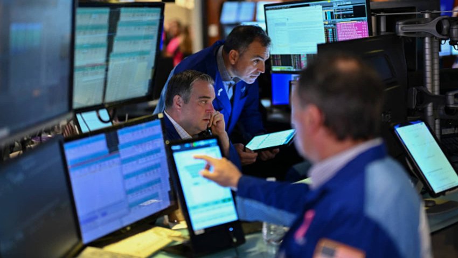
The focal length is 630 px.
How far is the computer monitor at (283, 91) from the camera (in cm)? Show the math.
Edge pixels: (284, 73), (284, 105)
Real span ≈ 20.1 cm
Span in pixels = 105 − 73 = 32 px
Distance = focal length × real span / span in pixels = 630 × 20.1 / 32 = 395.7 cm
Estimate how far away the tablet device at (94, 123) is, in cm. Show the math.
Edge pixels: (78, 123), (109, 116)
Real span ≈ 13.7 cm
Span in pixels = √((109 − 78)² + (123 − 116)²) = 32 px
Distance = focal length × real span / span in pixels = 630 × 13.7 / 32 = 269.7 cm
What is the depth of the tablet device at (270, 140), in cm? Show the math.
Edge pixels: (245, 145), (294, 136)
Real span ≈ 24.2 cm
Span in pixels = √((294 − 245)² + (145 − 136)²) = 50 px
Distance = focal length × real span / span in pixels = 630 × 24.2 / 50 = 304.9 cm
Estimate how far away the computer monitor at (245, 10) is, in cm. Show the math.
Edge pixels: (246, 1), (246, 21)
Real span ≈ 30.6 cm
Span in pixels = 21 − 1 = 20 px
Distance = focal length × real span / span in pixels = 630 × 30.6 / 20 = 963.9 cm
